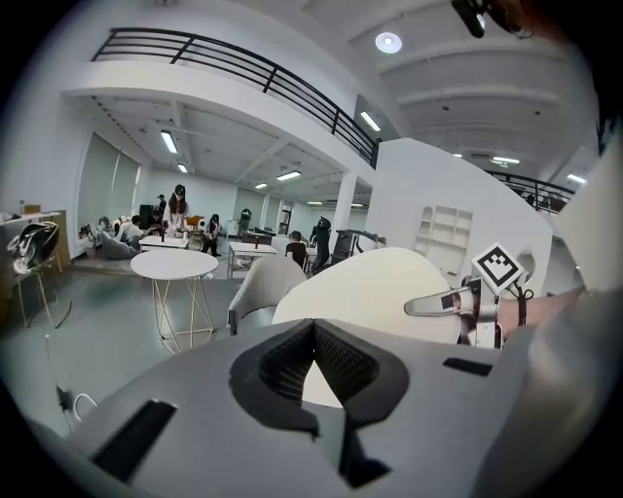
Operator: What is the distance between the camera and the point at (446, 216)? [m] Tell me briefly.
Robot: Close to 2.16 m.
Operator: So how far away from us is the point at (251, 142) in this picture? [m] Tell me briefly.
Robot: Estimated at 2.68 m.
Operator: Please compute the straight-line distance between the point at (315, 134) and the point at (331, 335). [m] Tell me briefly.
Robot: Looks like 2.89 m.
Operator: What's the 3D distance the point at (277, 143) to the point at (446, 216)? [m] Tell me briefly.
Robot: I get 3.54 m.
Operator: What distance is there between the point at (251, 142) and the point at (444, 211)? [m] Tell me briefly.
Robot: Around 4.18 m, point to point.
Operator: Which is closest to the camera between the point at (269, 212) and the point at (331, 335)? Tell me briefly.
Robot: The nearer one is the point at (331, 335).
